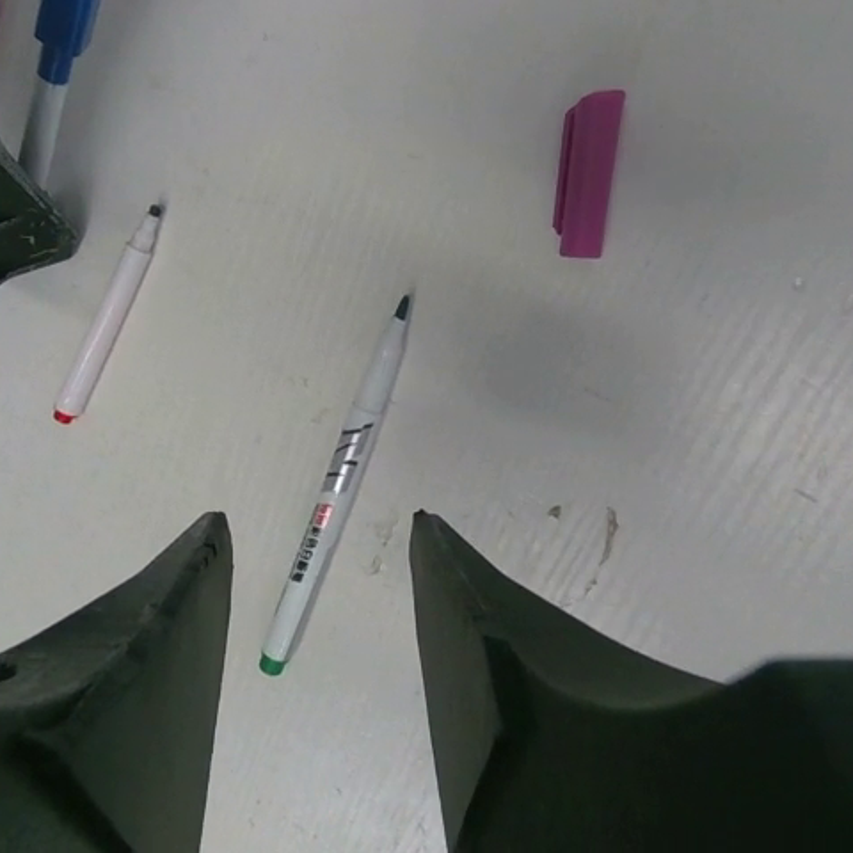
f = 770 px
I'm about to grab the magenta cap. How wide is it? 0.6 inches
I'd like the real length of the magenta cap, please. 1.6 inches
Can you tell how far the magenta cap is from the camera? 7.8 inches
